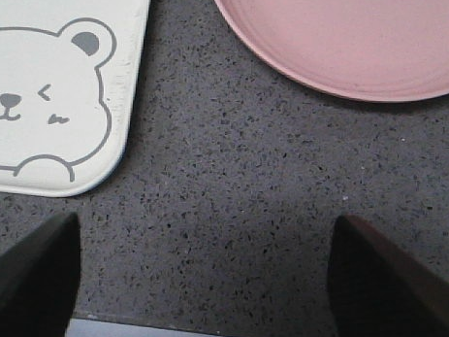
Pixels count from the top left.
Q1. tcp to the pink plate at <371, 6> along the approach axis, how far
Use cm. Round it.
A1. 21 cm

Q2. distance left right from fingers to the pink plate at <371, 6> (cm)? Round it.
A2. 10 cm right

